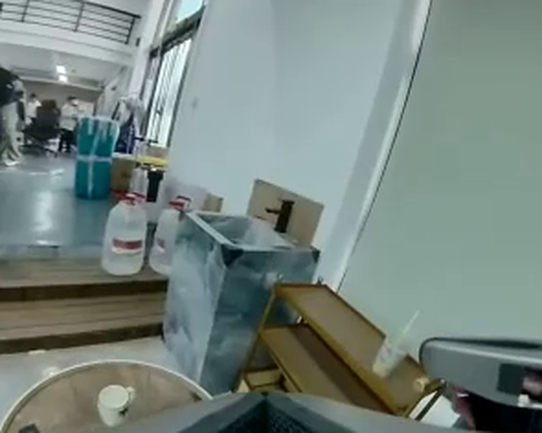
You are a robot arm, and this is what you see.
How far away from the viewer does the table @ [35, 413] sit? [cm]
46.7 centimetres, roughly.
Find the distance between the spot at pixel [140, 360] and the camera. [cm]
It's roughly 126.0 centimetres from the lens.
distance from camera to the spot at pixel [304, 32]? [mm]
Depth: 1576 millimetres.
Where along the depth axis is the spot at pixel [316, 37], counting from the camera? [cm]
About 149.3 centimetres from the camera.
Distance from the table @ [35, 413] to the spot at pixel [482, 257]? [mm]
The distance is about 1632 millimetres.
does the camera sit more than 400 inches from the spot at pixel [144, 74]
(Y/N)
N
